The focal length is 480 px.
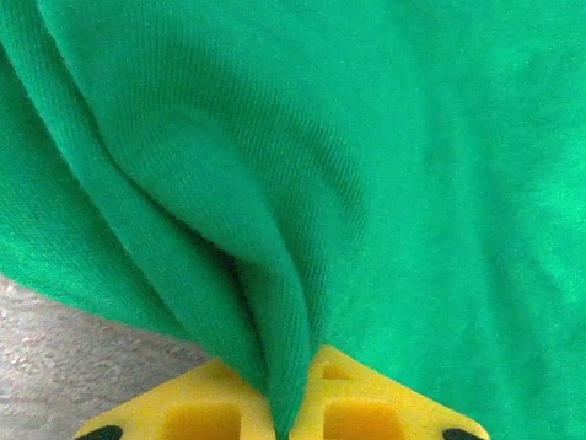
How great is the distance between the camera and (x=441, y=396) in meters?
0.156

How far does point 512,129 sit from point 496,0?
38mm

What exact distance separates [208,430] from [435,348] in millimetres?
96

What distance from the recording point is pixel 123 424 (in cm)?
6.5

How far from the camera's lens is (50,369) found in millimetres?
129

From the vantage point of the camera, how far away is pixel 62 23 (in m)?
0.074

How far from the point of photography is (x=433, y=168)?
5.62 inches

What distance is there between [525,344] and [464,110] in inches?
3.03

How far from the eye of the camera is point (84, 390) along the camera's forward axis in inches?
5.21

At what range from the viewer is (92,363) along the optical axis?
13.2 centimetres

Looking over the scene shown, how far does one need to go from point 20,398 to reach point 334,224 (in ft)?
0.334

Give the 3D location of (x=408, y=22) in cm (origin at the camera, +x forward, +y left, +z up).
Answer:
(13.3, -3.2, 5.5)

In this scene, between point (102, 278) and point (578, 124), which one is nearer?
point (102, 278)

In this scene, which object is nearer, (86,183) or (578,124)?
(86,183)

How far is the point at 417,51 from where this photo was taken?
136 mm

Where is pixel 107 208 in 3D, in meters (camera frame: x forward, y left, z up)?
(0.076, 0.030, 0.002)
